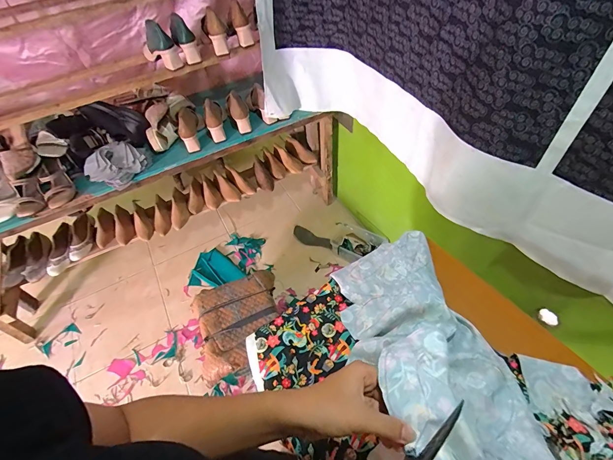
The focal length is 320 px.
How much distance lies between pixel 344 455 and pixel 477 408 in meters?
0.22

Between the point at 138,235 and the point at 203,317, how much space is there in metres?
0.53

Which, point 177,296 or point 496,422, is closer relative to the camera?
point 496,422

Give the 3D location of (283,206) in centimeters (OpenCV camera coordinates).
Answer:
(-13.4, -13.8, 185.2)

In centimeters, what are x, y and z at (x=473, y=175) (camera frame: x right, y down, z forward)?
(40.5, -13.2, 77.4)

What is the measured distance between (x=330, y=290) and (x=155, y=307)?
1.17 metres

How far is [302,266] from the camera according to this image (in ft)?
5.11

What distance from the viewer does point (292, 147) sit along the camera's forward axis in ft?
5.67

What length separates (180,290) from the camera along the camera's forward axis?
5.125ft

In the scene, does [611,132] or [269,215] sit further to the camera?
[269,215]

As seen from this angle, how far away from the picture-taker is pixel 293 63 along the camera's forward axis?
1.20 metres

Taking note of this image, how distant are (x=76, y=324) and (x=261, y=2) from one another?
61.55 inches

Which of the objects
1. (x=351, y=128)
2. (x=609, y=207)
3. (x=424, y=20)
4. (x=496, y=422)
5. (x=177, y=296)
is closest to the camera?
(x=496, y=422)

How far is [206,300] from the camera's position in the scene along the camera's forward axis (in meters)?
1.19

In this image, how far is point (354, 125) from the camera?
137.0cm

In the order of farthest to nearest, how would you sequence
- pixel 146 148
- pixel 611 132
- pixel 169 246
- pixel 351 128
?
pixel 169 246 → pixel 351 128 → pixel 146 148 → pixel 611 132

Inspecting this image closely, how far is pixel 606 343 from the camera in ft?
2.56

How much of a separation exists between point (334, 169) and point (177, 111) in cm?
77.0

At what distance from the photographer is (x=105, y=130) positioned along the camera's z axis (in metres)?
1.14

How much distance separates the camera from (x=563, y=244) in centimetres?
72.7

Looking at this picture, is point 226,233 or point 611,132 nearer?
point 611,132

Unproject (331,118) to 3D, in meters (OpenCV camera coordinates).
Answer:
(0.109, -0.484, 1.394)

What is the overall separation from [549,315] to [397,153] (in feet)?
2.15
